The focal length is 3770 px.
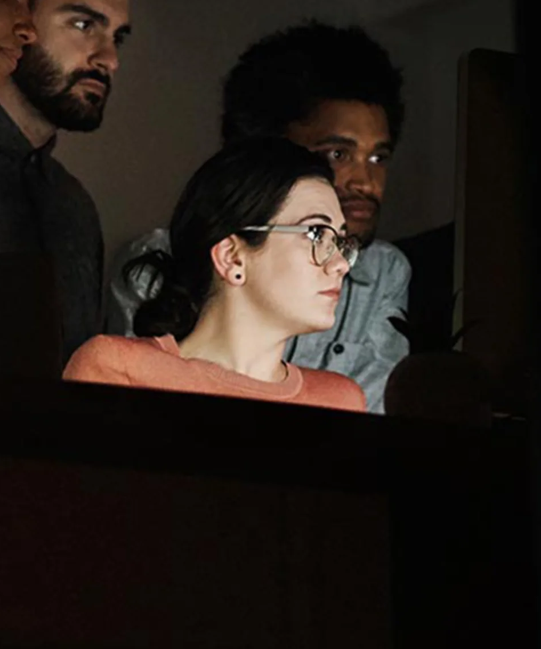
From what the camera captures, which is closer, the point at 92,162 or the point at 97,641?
the point at 97,641

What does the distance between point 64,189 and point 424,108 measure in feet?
2.98

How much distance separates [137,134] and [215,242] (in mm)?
1487

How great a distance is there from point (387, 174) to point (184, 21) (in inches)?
19.6

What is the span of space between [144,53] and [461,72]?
328 centimetres

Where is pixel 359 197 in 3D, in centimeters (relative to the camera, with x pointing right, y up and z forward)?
(17, 24, 707)

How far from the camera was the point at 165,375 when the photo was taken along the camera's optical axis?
17.3 feet

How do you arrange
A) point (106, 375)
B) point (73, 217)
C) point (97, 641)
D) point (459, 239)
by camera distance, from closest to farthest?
point (97, 641)
point (459, 239)
point (106, 375)
point (73, 217)

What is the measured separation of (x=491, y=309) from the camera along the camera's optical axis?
3.79 metres

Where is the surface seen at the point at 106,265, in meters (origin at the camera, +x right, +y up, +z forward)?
(-0.30, 0.11, 6.90)

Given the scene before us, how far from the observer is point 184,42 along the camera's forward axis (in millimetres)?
7211

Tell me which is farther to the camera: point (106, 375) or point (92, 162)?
point (92, 162)

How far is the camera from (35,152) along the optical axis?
6735 millimetres

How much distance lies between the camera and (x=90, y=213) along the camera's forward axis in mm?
6900

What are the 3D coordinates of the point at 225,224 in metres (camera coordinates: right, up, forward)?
(-0.07, 0.15, 5.65)

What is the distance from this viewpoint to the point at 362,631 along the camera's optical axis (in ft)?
8.71

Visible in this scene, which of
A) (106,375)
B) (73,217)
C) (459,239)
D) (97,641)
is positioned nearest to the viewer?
(97,641)

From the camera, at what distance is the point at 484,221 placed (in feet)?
12.5

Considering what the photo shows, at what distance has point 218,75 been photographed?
23.6ft

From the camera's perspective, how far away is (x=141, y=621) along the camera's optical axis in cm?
263

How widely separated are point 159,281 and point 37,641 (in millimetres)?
3713

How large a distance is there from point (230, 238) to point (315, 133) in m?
1.32

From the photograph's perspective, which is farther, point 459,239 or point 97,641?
point 459,239
